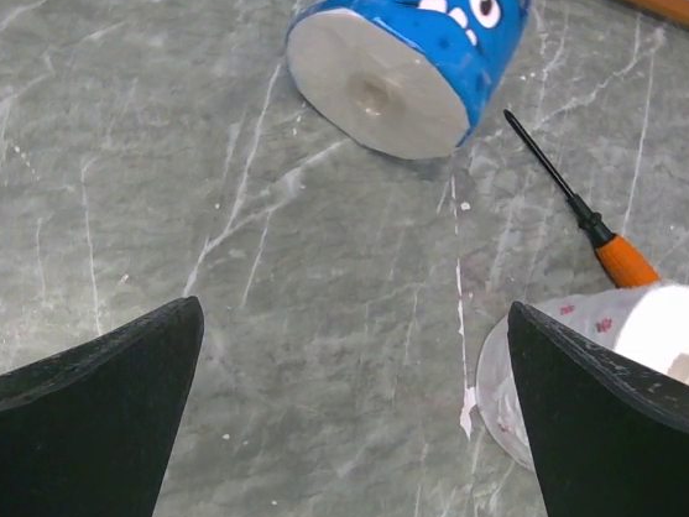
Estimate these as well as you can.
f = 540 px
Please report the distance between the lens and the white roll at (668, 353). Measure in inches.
Approx. 9.9 in
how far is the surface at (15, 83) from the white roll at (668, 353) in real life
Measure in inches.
Approx. 14.1 in
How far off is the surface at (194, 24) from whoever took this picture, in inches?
Approx. 12.6 in
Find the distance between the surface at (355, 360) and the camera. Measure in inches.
Approx. 12.6 in
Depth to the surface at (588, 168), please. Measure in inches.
Approx. 16.0 in
